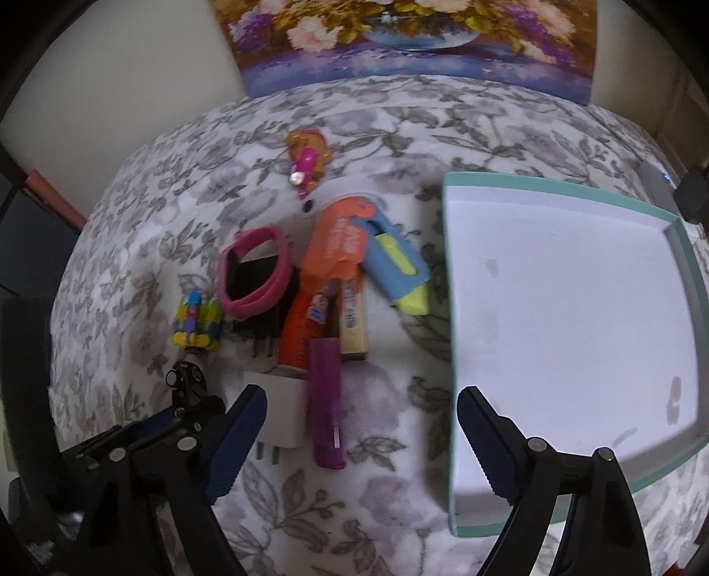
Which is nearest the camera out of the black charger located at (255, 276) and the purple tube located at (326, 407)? purple tube
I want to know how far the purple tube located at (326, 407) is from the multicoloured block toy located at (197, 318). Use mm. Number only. 114
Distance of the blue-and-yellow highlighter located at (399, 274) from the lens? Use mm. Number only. 161
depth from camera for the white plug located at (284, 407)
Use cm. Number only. 14.8
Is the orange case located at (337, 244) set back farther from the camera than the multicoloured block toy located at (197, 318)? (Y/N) N
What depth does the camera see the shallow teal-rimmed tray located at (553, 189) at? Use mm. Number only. 161
